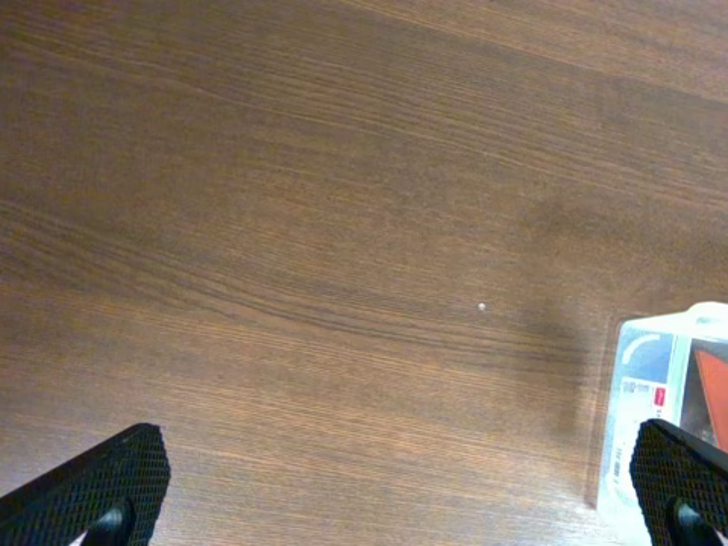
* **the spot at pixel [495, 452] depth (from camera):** 38.2 centimetres
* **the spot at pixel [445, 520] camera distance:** 37.6 centimetres
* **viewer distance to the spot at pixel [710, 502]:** 6.9 centimetres
